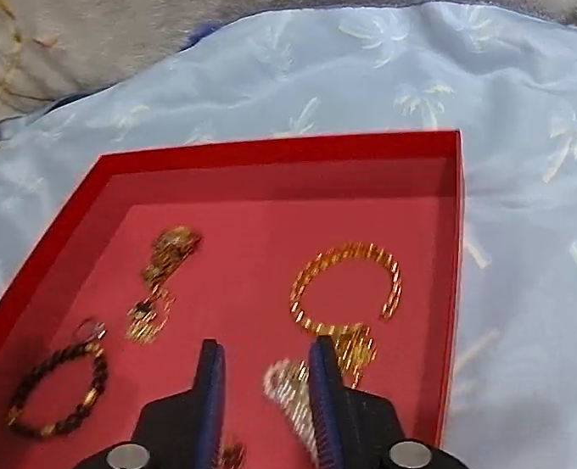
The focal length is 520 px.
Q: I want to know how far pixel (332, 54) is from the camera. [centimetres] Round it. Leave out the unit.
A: 38
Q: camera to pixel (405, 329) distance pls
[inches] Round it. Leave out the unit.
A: 10
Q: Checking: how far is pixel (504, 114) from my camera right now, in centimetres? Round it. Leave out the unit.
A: 30
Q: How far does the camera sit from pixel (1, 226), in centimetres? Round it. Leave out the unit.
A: 40
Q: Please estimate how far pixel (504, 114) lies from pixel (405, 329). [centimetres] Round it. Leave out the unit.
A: 15
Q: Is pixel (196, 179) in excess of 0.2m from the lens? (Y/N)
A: Y
